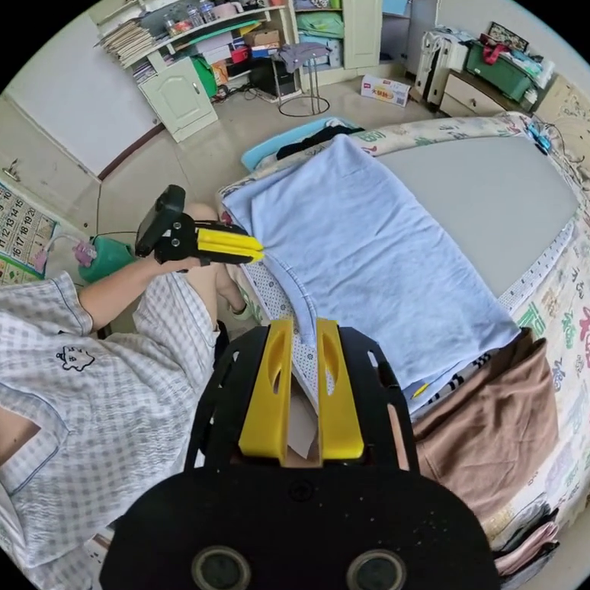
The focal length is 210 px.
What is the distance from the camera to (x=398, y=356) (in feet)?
1.176

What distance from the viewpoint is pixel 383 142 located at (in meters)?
0.569

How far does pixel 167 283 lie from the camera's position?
48.2 cm

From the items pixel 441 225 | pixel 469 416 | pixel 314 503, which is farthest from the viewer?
pixel 441 225

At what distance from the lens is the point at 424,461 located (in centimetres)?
27.1

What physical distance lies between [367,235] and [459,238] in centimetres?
26.2

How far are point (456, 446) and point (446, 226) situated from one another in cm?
50.6

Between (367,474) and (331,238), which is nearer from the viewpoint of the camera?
(367,474)

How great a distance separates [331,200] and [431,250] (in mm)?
242

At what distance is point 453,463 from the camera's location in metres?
0.252

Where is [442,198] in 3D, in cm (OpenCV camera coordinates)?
(39.9, -28.1, 48.1)

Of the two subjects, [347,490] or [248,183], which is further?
[248,183]

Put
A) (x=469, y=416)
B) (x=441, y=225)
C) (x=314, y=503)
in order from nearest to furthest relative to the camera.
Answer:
(x=314, y=503)
(x=469, y=416)
(x=441, y=225)

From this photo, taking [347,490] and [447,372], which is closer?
[347,490]

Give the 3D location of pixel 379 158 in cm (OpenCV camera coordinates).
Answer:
(23.9, -40.8, 54.1)

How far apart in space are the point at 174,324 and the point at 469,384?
68.0 cm

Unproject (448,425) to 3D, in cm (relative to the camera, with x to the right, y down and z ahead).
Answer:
(29.0, 23.5, 28.6)

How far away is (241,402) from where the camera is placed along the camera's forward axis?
0.069 metres

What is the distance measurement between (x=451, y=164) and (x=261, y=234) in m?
0.653

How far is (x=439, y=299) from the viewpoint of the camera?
1.212 feet

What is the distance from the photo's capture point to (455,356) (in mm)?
330

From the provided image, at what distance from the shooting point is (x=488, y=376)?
1.023ft

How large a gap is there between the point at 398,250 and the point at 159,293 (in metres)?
0.560
